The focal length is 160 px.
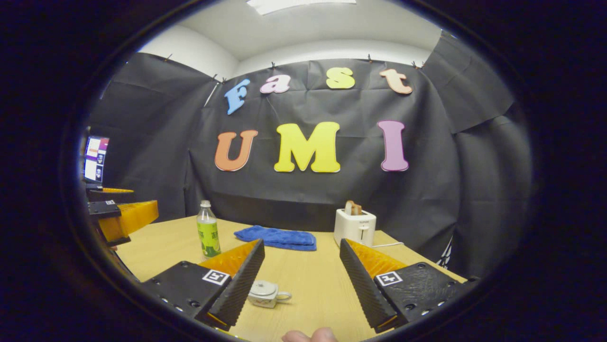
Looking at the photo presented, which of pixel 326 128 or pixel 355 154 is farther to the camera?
pixel 326 128

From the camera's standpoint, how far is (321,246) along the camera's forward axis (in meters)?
0.573

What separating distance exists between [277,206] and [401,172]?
68.5 cm

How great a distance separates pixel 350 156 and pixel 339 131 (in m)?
0.170

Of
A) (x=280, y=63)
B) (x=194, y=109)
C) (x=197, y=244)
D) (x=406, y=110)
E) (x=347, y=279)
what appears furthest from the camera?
(x=280, y=63)

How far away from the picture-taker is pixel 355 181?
0.716 m

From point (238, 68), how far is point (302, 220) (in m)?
1.889

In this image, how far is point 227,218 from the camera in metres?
0.836

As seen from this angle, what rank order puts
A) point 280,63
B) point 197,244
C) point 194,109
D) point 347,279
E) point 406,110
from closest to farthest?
point 347,279, point 197,244, point 406,110, point 194,109, point 280,63

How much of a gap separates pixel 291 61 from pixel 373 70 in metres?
0.716

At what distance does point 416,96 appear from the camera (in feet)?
2.078

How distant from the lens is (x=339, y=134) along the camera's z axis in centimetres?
77.2

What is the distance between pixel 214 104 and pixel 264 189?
3.273ft

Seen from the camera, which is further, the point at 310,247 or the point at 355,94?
the point at 355,94

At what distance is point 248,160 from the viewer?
86.3 centimetres

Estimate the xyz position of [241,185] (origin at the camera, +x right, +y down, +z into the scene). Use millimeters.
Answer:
(-378, 67, 840)

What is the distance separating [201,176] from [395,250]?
122.0 centimetres

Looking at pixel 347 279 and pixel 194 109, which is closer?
pixel 347 279

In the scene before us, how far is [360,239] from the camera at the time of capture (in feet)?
1.566

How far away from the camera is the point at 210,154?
91.2cm

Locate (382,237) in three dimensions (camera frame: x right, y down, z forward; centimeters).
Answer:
(38.2, 34.9, 61.2)

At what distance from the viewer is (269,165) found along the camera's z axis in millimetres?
833

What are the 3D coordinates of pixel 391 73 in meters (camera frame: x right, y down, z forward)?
(0.628, -0.836, 0.704)
